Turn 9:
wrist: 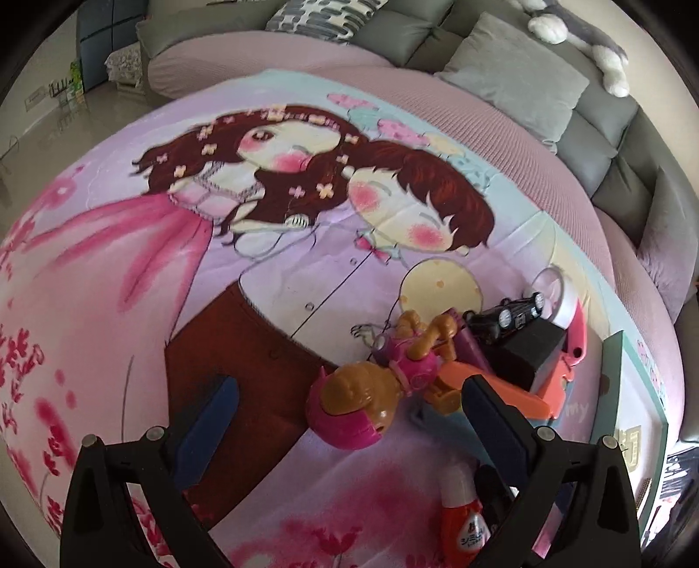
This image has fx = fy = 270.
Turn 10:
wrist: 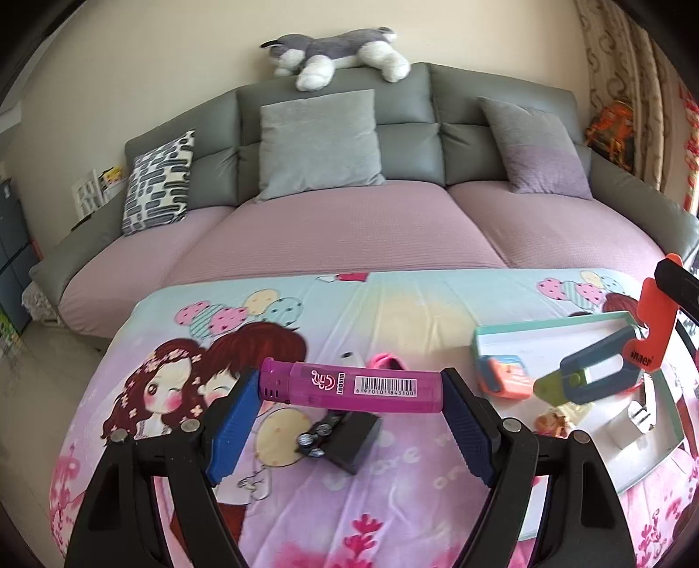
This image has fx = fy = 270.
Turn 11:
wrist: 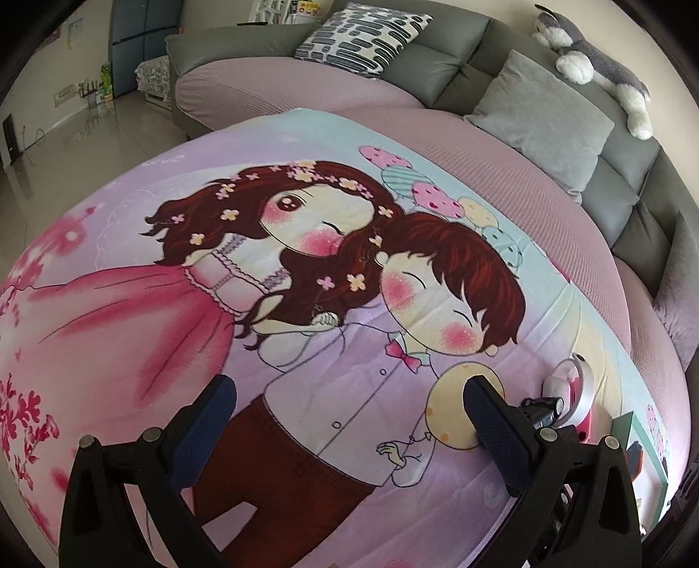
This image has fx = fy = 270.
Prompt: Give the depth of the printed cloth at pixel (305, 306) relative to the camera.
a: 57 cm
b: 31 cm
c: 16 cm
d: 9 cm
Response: c: 16 cm

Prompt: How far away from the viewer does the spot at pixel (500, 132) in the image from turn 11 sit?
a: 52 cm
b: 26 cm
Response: a: 52 cm

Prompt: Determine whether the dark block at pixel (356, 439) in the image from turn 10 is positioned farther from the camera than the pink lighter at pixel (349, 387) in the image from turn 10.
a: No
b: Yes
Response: b: Yes

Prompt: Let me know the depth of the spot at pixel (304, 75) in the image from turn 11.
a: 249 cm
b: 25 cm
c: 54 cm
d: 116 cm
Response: c: 54 cm

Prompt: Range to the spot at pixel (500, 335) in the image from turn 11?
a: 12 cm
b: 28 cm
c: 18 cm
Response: c: 18 cm

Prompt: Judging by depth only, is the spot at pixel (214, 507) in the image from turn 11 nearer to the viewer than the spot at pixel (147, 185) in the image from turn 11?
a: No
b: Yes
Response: b: Yes

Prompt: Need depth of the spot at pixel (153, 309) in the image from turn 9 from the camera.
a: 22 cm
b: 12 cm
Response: b: 12 cm

